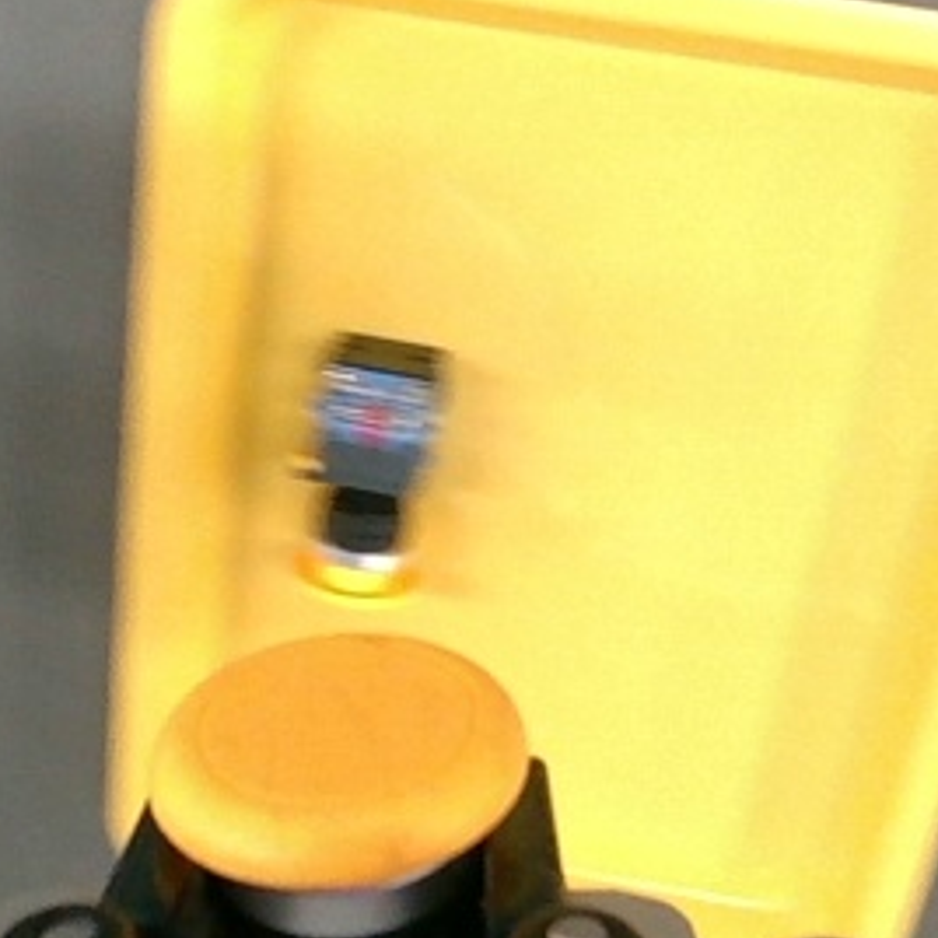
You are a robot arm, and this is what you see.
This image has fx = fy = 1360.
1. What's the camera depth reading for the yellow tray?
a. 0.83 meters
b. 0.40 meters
b.
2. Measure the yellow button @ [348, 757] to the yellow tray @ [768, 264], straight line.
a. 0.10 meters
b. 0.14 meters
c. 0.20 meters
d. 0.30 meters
d.
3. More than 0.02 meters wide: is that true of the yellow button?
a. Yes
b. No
a.
